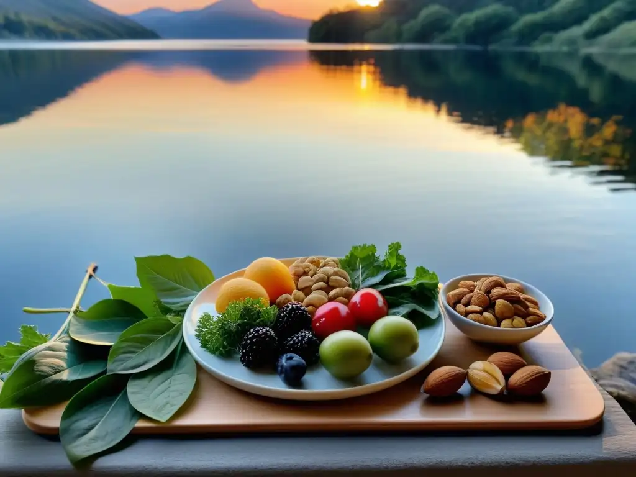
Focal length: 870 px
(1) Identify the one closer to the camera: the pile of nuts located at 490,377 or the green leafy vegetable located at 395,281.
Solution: the pile of nuts
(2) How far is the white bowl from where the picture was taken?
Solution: roughly 73.6 cm
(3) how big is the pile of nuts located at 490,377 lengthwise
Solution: roughly 10.0 cm
